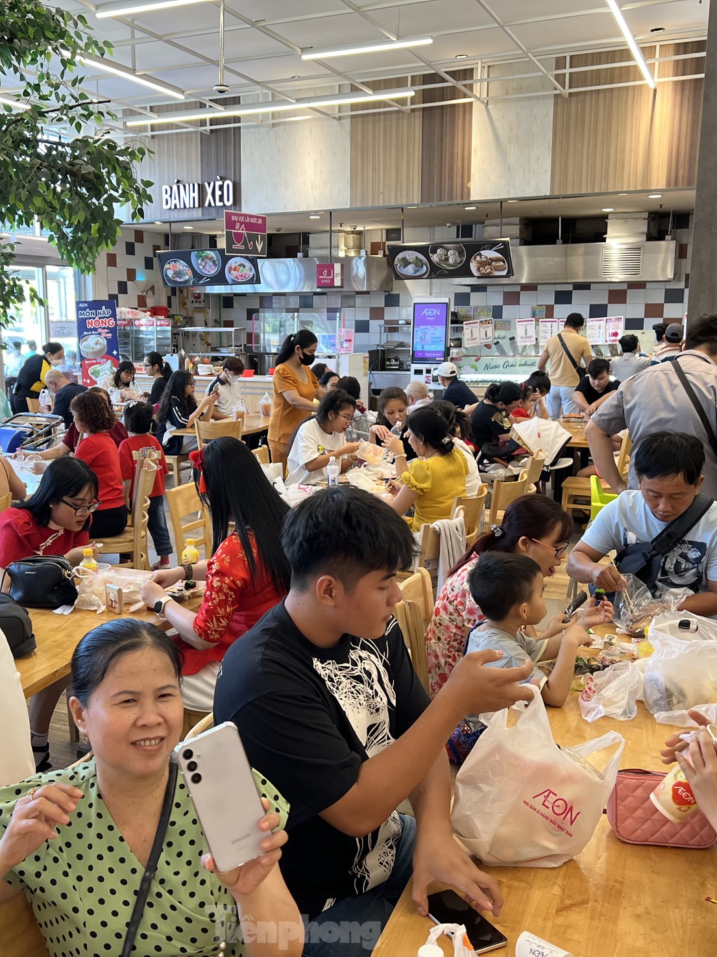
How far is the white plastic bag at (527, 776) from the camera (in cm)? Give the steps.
Edges: (542, 699), (463, 843)
Real size across the view ~ 28.0 cm
Apparent size = sqrt((542 - 463)**2 + (843 - 699)**2) = 164 px
Focal length ~ 860 px
Distance from the camera = focal length * real size / apparent size = 860 * 28.0 / 164 = 146.8 cm
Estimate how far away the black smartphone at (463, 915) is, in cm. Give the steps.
Edges: (430, 893), (493, 948)
Real size across the view ~ 13.2 cm
Apparent size = sqrt((493 - 430)**2 + (948 - 893)**2) = 84 px
Distance from the camera = focal length * real size / apparent size = 860 * 13.2 / 84 = 135.1 cm
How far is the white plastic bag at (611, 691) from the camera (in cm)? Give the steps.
Edges: (579, 696), (640, 696)
Real size across the view ~ 15.3 cm
Apparent size = 640 - 579 = 61 px
Distance from the camera = focal length * real size / apparent size = 860 * 15.3 / 61 = 215.7 cm
